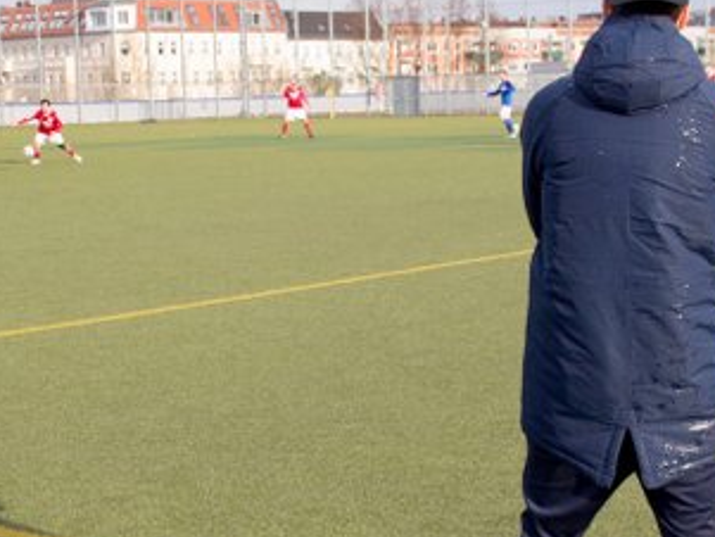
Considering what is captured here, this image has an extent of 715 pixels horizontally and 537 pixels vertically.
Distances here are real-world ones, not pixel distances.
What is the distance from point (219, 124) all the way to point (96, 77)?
9.93 metres

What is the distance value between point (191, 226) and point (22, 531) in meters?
12.6

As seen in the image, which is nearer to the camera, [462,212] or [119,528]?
[119,528]

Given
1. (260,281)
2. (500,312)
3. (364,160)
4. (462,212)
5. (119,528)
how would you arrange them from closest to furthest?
(119,528) → (500,312) → (260,281) → (462,212) → (364,160)

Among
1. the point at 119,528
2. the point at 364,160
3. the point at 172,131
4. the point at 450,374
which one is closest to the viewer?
the point at 119,528

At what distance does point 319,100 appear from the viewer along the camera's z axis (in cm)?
7973

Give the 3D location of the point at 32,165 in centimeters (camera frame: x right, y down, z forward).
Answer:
(-762, -242, 3341)

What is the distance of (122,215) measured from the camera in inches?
794

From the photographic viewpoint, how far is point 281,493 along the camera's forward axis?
6333 millimetres

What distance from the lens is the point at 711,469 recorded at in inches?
134

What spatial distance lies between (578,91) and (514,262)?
10.6m

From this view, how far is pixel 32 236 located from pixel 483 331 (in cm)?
885

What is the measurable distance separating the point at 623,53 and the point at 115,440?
15.1 feet

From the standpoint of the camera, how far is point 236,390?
27.6 feet

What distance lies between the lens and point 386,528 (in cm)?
578

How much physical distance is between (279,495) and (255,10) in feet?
242

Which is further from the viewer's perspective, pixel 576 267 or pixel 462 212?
pixel 462 212

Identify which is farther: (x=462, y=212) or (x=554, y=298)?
(x=462, y=212)

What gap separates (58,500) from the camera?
20.8ft

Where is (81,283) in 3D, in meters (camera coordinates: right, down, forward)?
(-2.55, 0.14, 13.18)

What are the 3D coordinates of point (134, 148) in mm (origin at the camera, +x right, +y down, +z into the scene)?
(-6421, -3446, 41067)

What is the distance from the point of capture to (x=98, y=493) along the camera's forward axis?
21.1 feet

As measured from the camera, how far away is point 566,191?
3.42 meters
